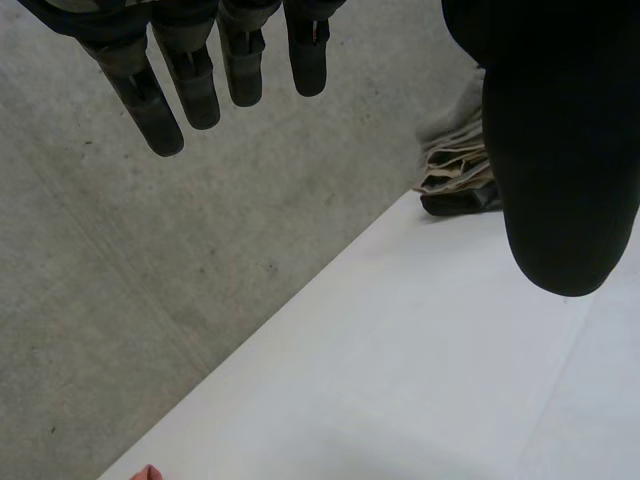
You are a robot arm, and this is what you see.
Judging by depth only, is the spot at pixel (603, 309) nearer to the viewer than the spot at pixel (412, 41)?

yes

Can you tell how far the spot at pixel (135, 138) is from the camera?

25.9 inches

Tell me: the spot at pixel (119, 161) or the spot at pixel (296, 274), which is nearer the camera?

the spot at pixel (119, 161)

what is distance of the spot at pixel (46, 417) to the camera

22.0 inches

What depth would a depth sensor at the camera report for the spot at pixel (103, 170)?

24.7 inches

